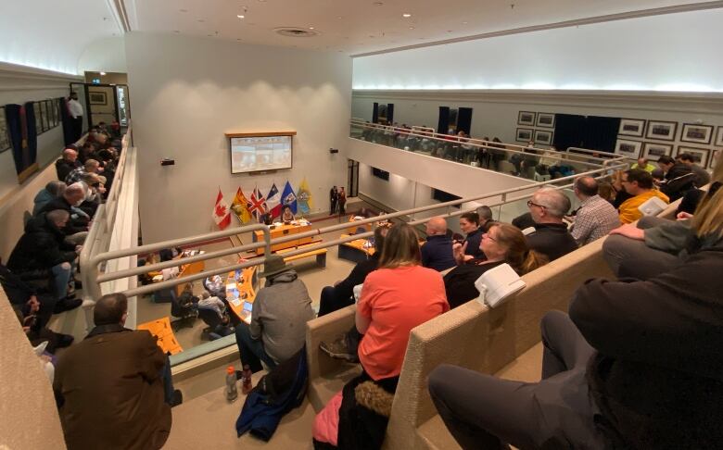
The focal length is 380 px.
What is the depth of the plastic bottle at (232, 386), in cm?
248.8
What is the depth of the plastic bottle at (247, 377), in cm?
258.6
